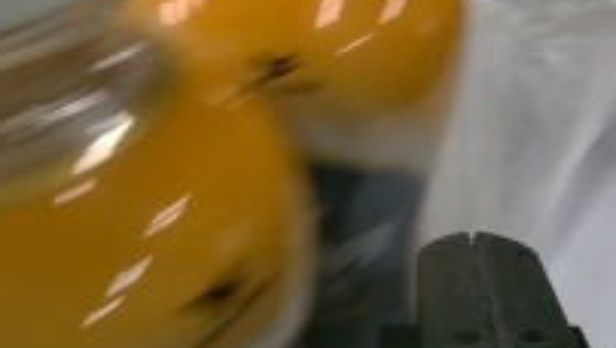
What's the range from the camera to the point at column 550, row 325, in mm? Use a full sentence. Measured from the camera, the point at column 550, row 325 is 78 millimeters away.
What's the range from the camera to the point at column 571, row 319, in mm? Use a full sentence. Measured from the camera, the point at column 571, row 319 is 208 millimeters away.
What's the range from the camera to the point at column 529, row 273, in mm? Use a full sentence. Measured from the camera, the point at column 529, row 273 is 92 millimeters away.
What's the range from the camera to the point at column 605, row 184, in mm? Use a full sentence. Measured from the camera, the point at column 605, row 184 is 256 millimeters away.
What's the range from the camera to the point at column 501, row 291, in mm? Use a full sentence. Measured from the camera, the point at column 501, row 291 is 88 millimeters away.
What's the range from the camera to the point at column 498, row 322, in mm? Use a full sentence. Measured from the camera, the point at column 498, row 322 is 81 millimeters away.
